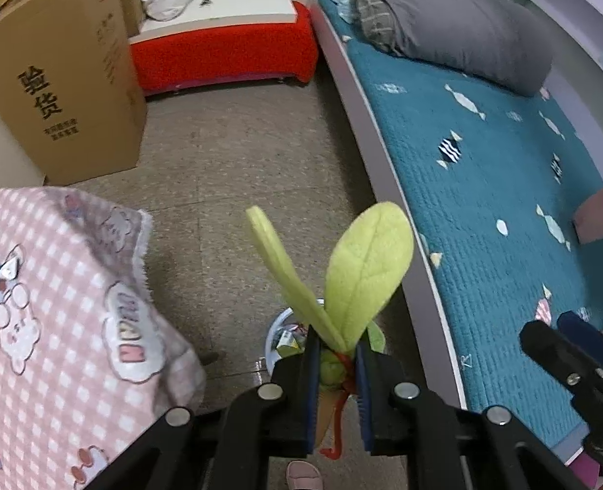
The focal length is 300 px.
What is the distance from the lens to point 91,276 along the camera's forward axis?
0.707ft

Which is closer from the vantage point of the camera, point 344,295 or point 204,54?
point 344,295

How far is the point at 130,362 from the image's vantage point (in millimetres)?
196

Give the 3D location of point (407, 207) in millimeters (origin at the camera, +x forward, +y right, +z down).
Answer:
(645, 237, -87)

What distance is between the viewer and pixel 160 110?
1.166 metres

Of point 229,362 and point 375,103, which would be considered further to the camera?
point 229,362

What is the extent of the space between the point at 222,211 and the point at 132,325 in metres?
0.836

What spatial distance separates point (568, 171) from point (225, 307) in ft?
4.439

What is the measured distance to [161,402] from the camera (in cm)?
19.9

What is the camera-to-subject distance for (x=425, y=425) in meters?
0.057

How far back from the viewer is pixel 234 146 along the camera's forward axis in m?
1.132

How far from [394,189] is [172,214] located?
2.435 ft

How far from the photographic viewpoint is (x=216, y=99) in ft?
4.004

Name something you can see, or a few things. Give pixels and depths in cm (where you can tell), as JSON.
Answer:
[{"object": "bed", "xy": [503, 205], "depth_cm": 66.0}, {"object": "pink-checked table", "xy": [39, 322]}]

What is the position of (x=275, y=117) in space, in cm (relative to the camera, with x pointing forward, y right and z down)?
(121.6, -12.0, -55.0)

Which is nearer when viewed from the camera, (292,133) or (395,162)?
(395,162)

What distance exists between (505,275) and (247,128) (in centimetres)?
107.3

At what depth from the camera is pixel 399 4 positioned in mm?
689
